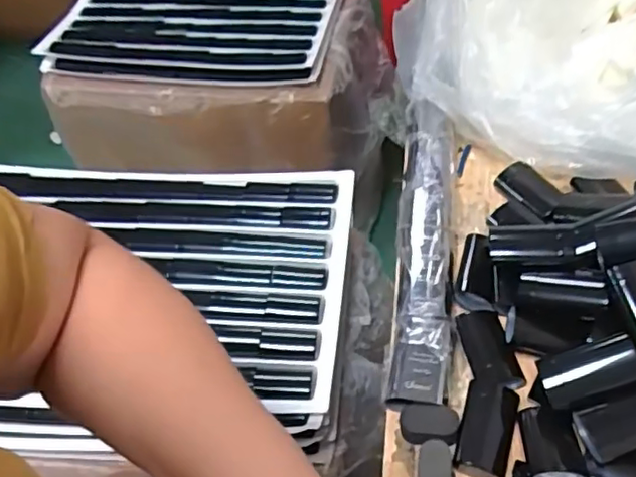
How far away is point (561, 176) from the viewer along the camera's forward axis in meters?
0.54

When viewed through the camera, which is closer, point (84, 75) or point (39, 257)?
point (39, 257)

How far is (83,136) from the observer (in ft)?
4.01

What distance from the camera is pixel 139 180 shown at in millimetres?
869

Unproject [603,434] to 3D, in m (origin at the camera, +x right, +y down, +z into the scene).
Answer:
(0.168, 0.115, 0.358)

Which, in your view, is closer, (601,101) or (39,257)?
(39,257)

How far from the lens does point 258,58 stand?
1.15 metres

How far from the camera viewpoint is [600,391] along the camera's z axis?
0.37m

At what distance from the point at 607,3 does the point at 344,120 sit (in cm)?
59.2

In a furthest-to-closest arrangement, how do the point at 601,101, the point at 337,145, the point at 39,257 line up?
the point at 337,145, the point at 601,101, the point at 39,257

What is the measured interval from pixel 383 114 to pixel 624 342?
0.39 metres

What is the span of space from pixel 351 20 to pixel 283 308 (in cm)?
73.6

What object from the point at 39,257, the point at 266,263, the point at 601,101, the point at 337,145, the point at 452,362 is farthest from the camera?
the point at 337,145

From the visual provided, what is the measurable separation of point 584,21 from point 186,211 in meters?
0.50

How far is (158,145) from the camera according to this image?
1201 mm

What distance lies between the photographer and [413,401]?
39.4cm

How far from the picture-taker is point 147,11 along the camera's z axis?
4.242ft

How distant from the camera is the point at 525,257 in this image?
1.424 ft

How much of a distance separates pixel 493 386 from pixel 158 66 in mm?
968

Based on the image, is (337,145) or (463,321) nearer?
(463,321)

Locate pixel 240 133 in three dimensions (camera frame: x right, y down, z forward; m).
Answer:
(-0.136, -0.183, 1.155)

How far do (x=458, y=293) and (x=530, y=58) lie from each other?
8.13 inches

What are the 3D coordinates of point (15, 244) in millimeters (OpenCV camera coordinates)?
(-131, 3, 287)
